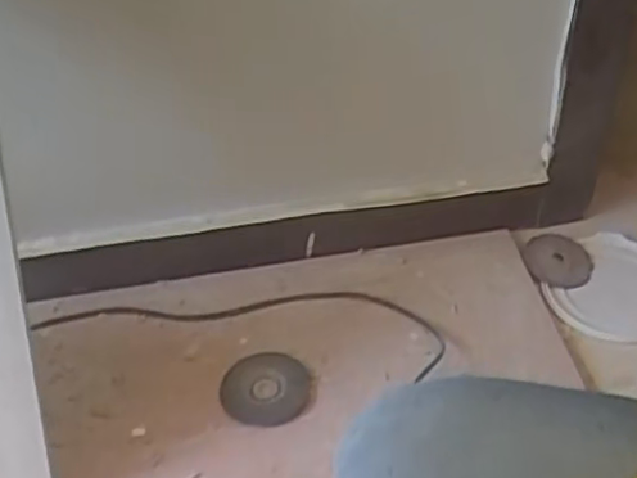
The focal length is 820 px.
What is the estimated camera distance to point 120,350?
0.965 meters

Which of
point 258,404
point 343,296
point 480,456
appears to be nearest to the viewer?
point 480,456

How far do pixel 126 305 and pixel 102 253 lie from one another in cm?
7.4

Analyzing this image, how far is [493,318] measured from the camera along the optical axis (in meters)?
0.988

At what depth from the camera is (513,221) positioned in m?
1.068

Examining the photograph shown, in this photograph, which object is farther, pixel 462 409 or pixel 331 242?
pixel 331 242

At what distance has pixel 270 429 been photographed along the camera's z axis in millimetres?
885

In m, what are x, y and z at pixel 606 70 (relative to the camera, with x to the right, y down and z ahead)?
(0.330, -0.193, 0.936)

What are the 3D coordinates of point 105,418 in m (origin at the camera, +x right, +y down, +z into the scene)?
(-0.237, 0.199, 0.906)

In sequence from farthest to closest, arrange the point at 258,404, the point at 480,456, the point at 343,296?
the point at 343,296 → the point at 258,404 → the point at 480,456

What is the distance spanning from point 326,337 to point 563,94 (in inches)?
15.49

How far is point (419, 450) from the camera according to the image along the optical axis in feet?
1.267

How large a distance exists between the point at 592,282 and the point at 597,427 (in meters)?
0.653

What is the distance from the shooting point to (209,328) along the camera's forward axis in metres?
0.990

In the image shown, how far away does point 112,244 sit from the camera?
0.987 metres

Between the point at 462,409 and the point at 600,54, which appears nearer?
the point at 462,409

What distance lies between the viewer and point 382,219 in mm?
1026

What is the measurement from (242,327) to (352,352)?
14.0 centimetres

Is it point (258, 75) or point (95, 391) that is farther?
point (258, 75)

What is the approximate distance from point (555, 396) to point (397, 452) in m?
0.099

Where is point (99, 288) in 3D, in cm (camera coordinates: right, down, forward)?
(-28.0, 6.3, 104.0)

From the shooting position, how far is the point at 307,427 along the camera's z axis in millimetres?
878

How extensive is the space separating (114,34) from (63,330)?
1.200 feet
